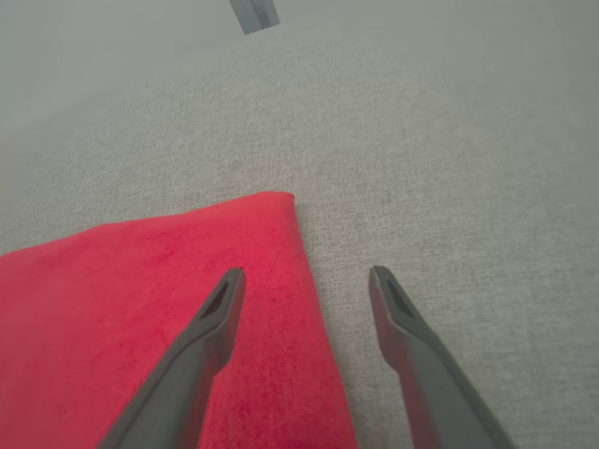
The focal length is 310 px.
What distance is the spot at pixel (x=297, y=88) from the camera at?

About 227 mm.

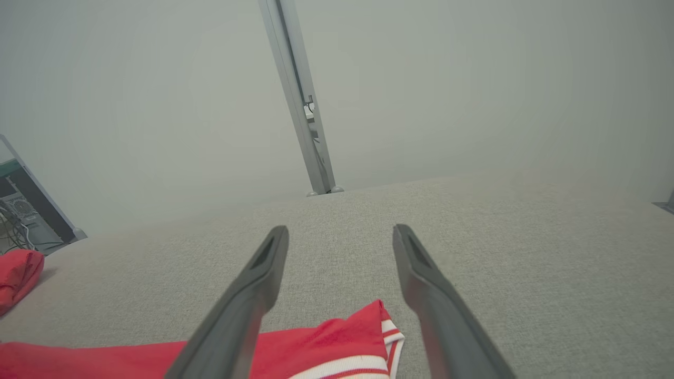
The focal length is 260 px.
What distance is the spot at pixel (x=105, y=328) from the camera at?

About 273 mm.

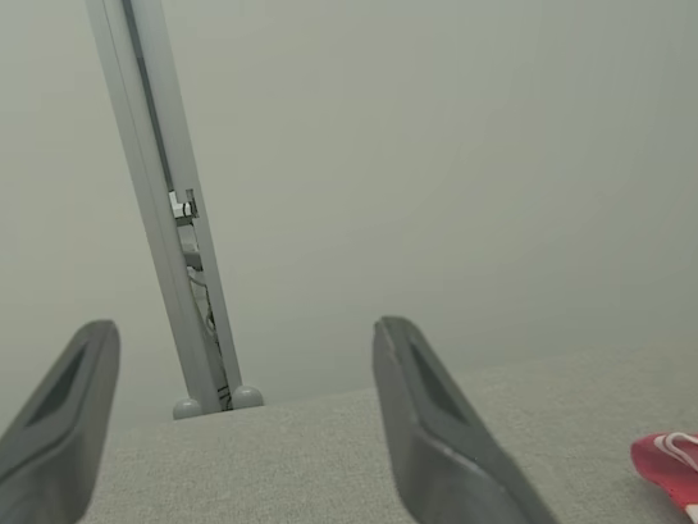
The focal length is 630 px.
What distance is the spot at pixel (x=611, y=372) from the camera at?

About 495 mm.

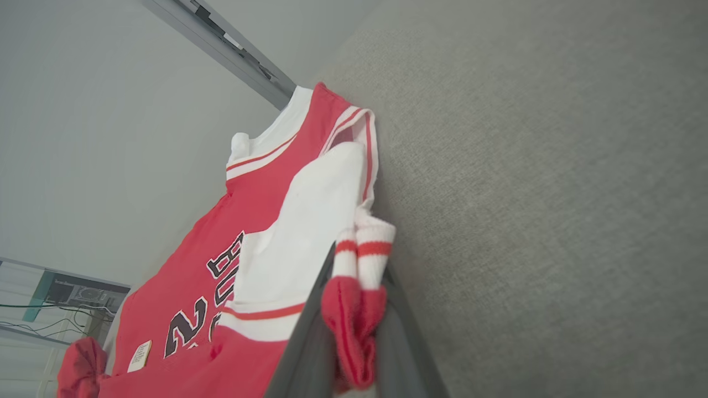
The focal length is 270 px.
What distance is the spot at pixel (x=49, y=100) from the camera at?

About 513 mm.

